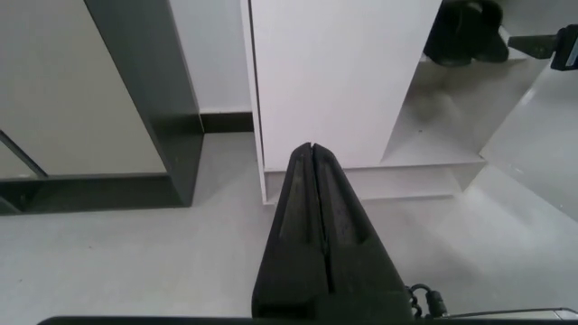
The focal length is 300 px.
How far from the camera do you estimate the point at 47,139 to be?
19.99 inches

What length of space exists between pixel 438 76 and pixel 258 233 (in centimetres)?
59.4

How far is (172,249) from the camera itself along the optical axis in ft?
2.105

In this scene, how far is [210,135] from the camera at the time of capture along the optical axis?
33.74 inches

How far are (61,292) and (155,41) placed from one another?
1.726 feet

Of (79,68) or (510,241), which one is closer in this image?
(79,68)

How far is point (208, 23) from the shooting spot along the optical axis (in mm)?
641

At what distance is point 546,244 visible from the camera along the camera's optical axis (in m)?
0.665

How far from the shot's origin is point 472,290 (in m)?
0.602

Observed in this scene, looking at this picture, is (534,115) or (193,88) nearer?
(534,115)

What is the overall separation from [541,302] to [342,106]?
572mm

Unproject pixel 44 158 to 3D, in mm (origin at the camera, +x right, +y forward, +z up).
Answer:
(-452, 541, 16)

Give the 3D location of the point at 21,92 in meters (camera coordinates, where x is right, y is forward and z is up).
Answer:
(-0.398, 0.434, 0.111)

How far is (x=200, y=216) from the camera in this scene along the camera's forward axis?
692 millimetres

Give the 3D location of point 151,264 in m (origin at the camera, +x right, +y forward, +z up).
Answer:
(-0.290, 0.620, -0.207)

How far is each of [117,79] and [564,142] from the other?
71.3 centimetres

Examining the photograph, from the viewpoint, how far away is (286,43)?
1.333ft

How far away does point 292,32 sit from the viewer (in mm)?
393

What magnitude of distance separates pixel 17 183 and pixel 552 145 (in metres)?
1.059

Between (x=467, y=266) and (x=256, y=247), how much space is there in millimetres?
459
